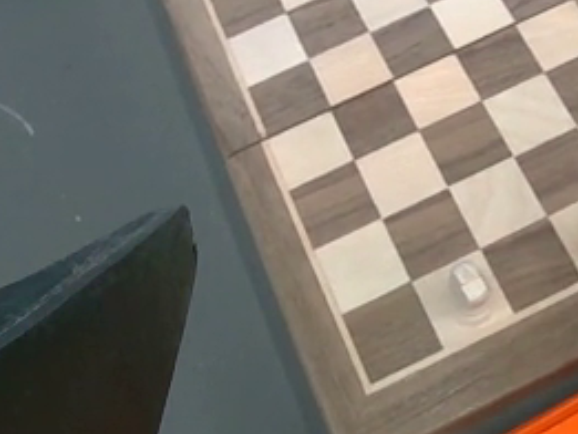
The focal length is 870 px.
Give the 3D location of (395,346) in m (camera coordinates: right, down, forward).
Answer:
(0.042, 0.050, 0.342)

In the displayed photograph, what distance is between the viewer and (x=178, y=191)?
419 millimetres

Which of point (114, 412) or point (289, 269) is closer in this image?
point (114, 412)

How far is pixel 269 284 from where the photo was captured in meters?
0.390

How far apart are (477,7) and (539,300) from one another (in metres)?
0.139

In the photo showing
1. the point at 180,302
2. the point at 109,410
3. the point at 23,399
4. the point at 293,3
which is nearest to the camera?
the point at 23,399

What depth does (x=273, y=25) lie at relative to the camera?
41.0 centimetres

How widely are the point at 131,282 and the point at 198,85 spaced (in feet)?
0.949

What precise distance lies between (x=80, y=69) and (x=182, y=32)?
0.220 ft

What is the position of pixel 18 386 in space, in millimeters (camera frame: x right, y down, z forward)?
(-28, 17, 99)

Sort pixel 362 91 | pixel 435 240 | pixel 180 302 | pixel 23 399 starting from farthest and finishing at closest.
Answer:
pixel 362 91 → pixel 435 240 → pixel 180 302 → pixel 23 399

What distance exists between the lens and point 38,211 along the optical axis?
1.427 ft

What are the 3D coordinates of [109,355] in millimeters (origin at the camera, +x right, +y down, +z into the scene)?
(-23, 18, 122)

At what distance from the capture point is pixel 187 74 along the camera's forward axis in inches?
17.34

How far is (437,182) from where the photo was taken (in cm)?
36.0

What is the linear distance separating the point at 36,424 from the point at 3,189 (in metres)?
0.360

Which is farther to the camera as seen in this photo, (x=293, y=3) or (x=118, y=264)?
(x=293, y=3)

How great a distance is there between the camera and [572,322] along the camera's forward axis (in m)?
0.327

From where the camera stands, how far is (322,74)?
39.3cm

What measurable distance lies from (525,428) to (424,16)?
0.627 ft

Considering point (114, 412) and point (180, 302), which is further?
point (180, 302)

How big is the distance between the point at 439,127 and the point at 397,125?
0.061 feet

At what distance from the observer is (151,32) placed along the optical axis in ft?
1.493
